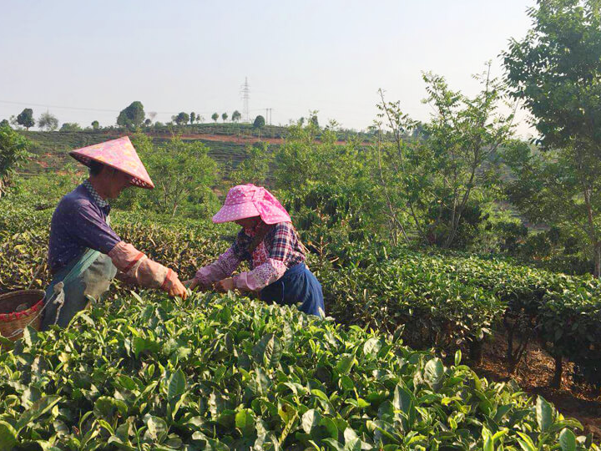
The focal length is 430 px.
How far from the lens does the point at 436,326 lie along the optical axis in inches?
141

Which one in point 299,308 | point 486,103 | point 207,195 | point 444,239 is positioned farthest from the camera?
point 207,195

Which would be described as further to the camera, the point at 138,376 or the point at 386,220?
the point at 386,220

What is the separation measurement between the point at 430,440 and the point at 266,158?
2921 centimetres

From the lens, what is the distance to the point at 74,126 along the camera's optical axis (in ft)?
228

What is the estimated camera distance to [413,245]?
28.6ft

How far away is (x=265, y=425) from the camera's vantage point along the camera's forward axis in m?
1.27

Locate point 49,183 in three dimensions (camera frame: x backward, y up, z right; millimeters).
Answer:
(-20295, 2008, -11952)

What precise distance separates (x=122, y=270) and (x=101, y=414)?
1162mm

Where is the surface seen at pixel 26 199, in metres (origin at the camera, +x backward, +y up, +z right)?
(-11.07, 0.68, -7.14)

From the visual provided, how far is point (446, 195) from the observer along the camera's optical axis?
30.6ft

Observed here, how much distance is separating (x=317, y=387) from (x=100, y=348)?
823mm

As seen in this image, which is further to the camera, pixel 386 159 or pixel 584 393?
pixel 386 159

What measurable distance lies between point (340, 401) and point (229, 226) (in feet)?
24.6

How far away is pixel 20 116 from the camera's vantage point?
2888 inches

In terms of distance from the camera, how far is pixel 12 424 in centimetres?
119

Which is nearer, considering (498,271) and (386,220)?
(498,271)

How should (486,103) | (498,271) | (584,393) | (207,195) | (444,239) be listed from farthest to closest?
1. (207,195)
2. (444,239)
3. (486,103)
4. (498,271)
5. (584,393)

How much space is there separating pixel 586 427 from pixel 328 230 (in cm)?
333

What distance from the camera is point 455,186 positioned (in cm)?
897

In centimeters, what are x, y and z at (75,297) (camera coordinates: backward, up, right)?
(-243, -41, -128)

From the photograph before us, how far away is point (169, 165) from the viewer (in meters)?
19.8

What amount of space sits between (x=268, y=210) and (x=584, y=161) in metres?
8.72
